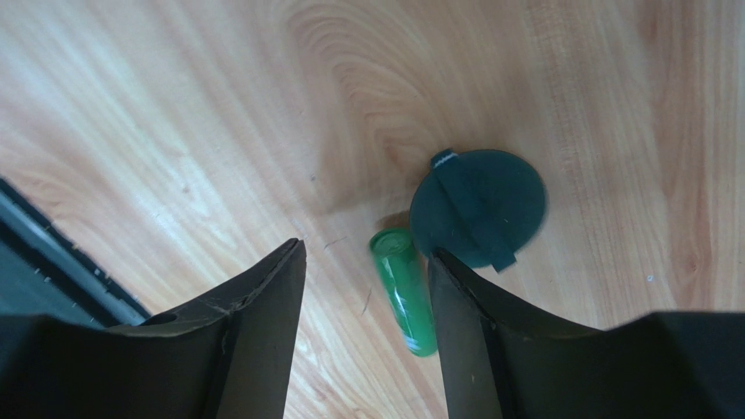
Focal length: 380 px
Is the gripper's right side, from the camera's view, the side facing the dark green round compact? yes
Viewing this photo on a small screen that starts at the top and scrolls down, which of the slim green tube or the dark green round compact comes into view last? the slim green tube
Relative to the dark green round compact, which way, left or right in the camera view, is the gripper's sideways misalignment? left
